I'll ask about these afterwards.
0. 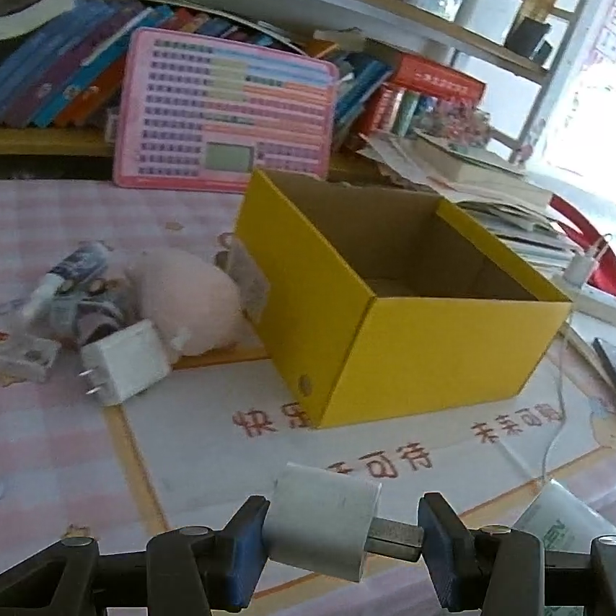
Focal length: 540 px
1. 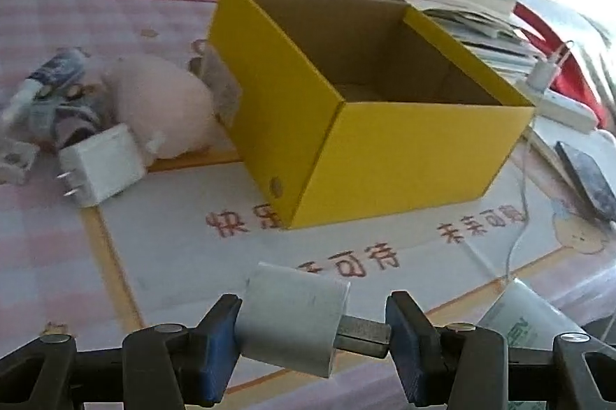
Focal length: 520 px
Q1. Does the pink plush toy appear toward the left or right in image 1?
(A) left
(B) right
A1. (A) left

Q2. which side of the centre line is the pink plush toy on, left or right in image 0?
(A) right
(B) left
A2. (B) left

